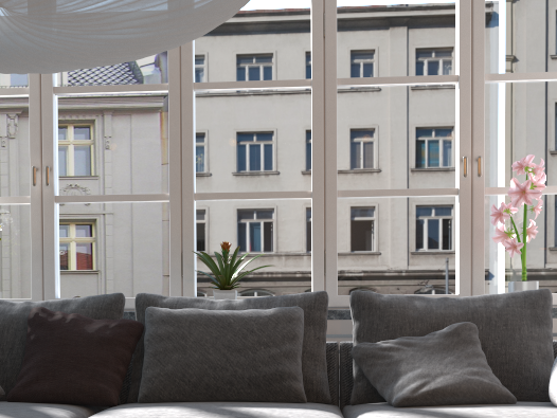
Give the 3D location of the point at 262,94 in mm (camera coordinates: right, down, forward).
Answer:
(-1093, -7093, 61049)

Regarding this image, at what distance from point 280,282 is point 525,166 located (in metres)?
55.5

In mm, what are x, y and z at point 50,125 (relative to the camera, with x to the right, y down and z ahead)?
(-1117, -407, 4635)

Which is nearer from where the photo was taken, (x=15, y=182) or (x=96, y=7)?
(x=96, y=7)

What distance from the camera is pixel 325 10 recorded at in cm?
467

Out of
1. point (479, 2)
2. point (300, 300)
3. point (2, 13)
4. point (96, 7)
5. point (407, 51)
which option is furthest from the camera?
point (407, 51)

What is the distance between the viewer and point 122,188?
61276 mm

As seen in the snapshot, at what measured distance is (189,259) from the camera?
4539 mm

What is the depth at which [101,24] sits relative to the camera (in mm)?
2287

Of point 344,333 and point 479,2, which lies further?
point 479,2

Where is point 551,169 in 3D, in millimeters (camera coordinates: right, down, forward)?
(14841, -2000, 53312)

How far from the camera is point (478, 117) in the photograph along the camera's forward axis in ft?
15.1

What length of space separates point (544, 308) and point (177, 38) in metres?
2.09

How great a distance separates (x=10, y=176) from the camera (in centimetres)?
6227

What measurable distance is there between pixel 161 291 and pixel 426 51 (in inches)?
857

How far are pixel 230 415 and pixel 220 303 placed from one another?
893 millimetres

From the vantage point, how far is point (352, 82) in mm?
4645

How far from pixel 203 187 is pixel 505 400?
58302mm

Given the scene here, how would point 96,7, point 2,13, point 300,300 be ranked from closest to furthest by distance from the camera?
point 96,7, point 2,13, point 300,300

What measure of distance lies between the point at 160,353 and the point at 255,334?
386 mm

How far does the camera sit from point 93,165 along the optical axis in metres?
61.7

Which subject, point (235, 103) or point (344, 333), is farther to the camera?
point (235, 103)

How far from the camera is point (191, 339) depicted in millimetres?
3682
